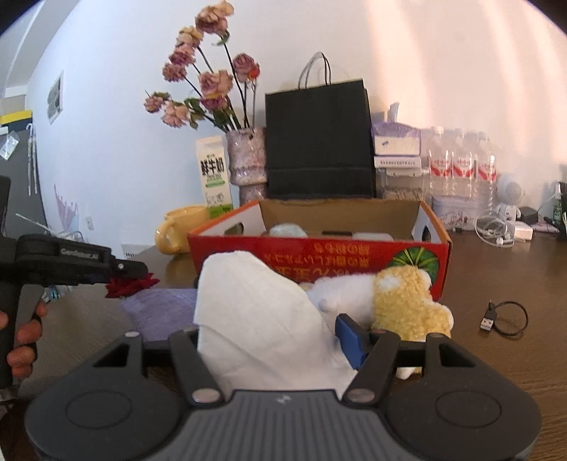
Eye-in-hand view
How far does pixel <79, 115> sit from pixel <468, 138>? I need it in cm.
186.8 cm

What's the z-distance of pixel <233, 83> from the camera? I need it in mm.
584 mm

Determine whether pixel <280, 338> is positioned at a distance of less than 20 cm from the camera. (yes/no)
Yes

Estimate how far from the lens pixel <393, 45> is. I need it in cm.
47.7 cm

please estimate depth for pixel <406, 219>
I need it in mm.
447 mm

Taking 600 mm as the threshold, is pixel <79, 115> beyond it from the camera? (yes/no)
Yes

